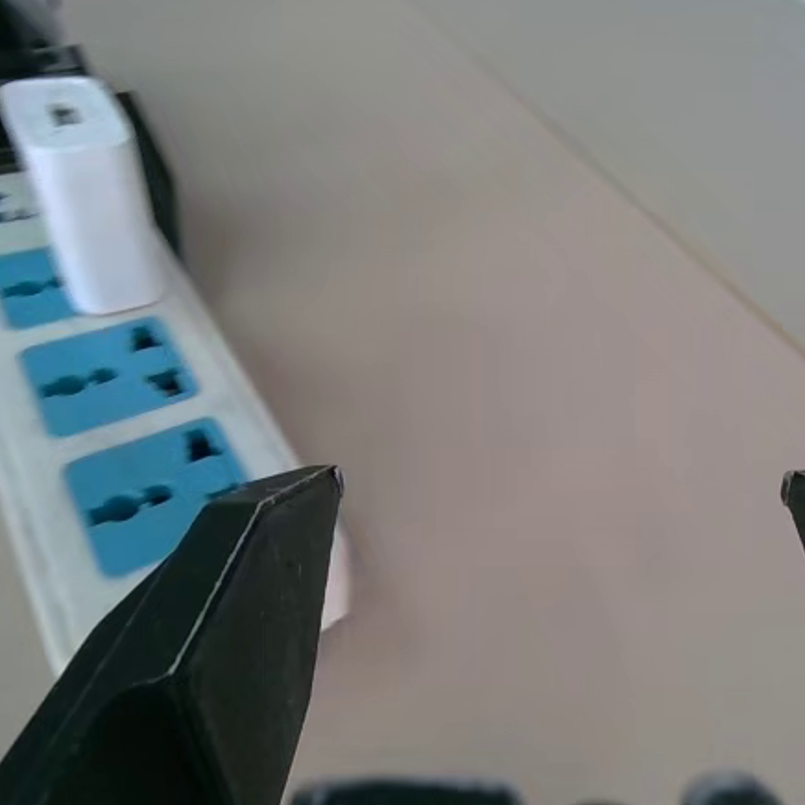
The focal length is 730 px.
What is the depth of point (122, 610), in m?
0.06
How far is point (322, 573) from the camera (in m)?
0.10
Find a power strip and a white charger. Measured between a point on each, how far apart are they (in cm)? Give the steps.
Power strip: pixel (117, 420), depth ≈ 18.5 cm
White charger: pixel (71, 133), depth ≈ 18.2 cm
Offset in the image plane ≈ 7.3 cm
Depth offset = 18.5 - 18.2 = 0.3 cm
Straight-line distance = √(offset in the image plane² + depth offset²) = √(7.3² + 0.3²) = 7.3 cm
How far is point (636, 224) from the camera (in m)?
0.36
